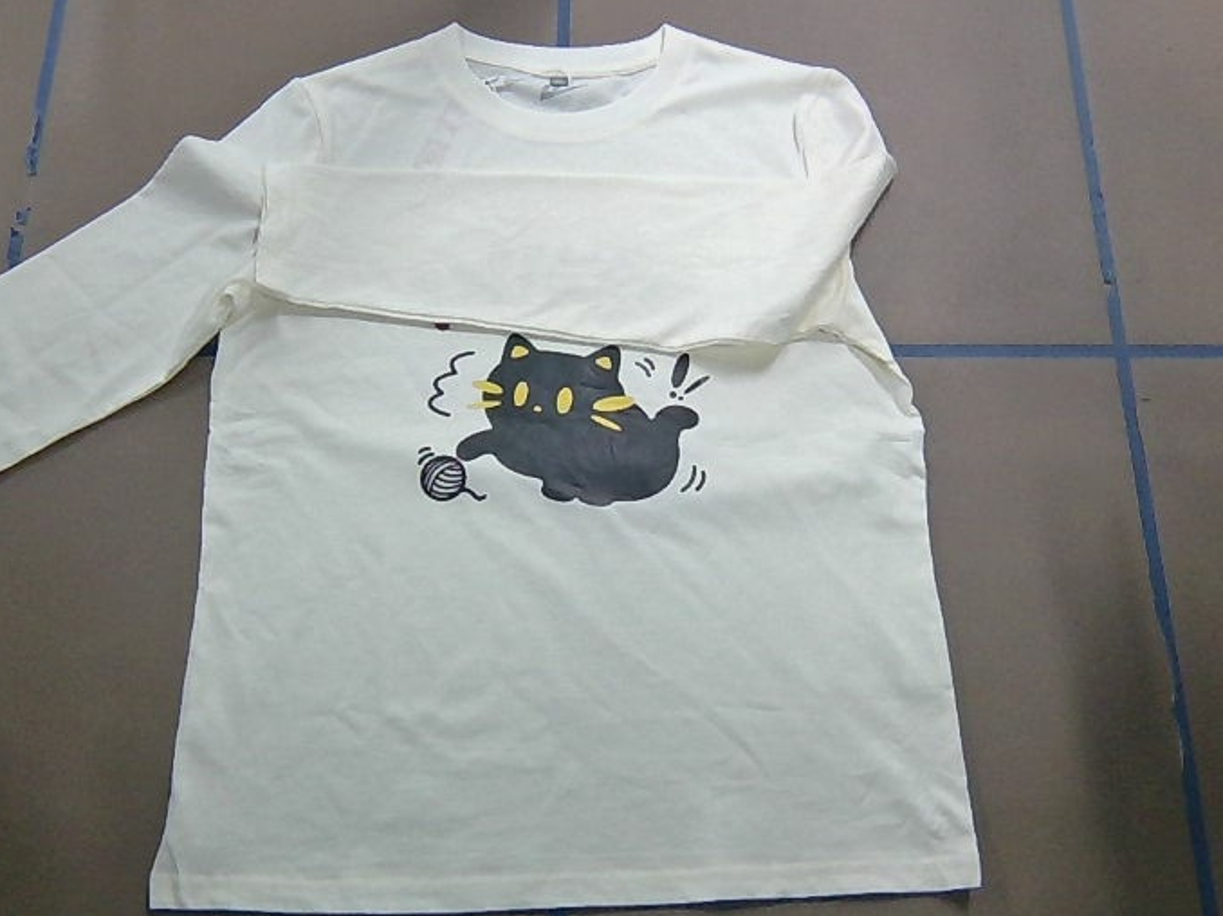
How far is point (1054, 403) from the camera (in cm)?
88.9
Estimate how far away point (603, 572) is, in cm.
83.7
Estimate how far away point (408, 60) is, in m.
0.98
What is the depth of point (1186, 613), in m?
0.83
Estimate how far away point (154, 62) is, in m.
0.98
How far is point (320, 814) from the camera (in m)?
0.78
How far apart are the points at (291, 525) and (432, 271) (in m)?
0.21
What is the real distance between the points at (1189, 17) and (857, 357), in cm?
42.7
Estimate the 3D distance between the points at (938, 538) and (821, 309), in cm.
18.3
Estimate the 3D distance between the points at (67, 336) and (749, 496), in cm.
49.4
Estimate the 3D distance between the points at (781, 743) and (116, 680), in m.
0.43
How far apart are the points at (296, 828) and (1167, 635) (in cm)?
57.3
